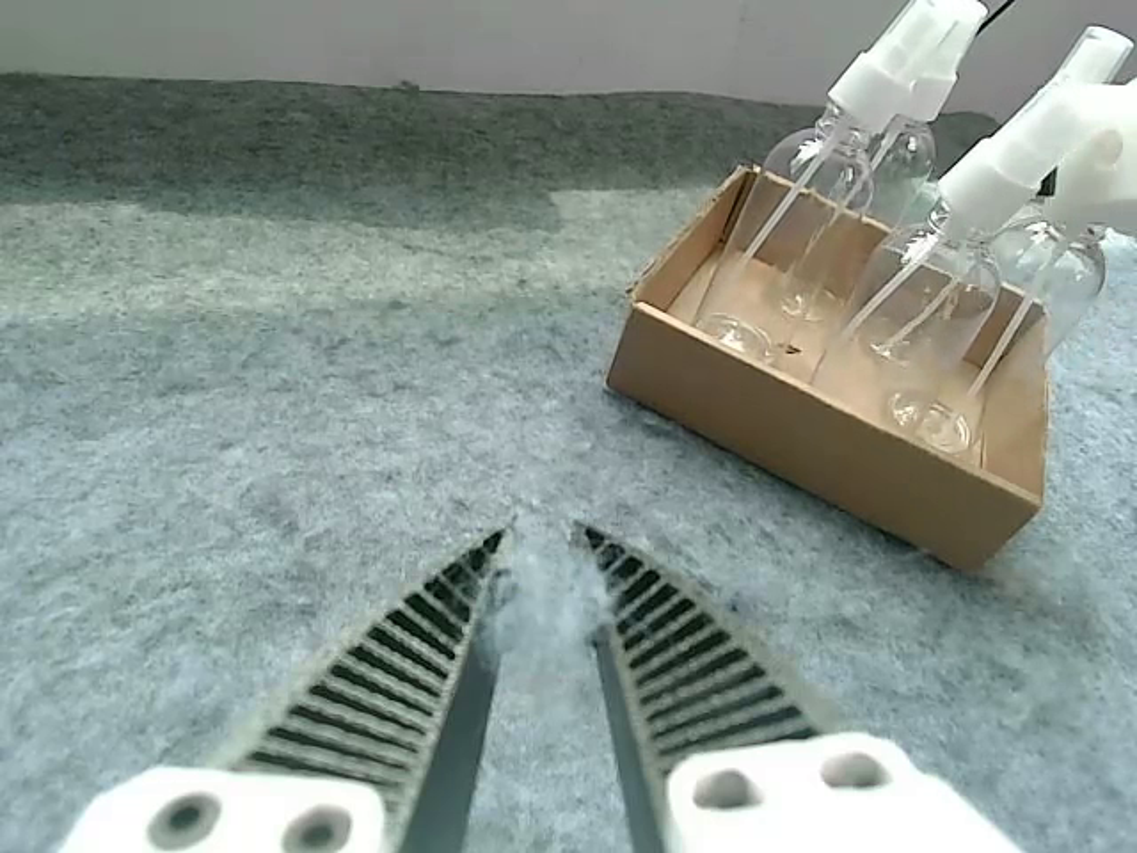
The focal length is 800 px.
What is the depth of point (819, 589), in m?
0.270
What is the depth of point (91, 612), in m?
0.208
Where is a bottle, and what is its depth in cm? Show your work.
Pixel: (823, 160)
Opposite edges: (784, 141), (871, 186)
Size in the image = √((871 - 784)² + (186 - 141)²) = 98 px
Real size ≈ 3.6 cm
Depth = focal length · real size / size in the image = 800 · 3.6 / 98 = 29.4 cm
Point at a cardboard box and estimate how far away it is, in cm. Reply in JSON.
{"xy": [956, 507], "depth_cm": 27.5}
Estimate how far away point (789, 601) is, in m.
0.263
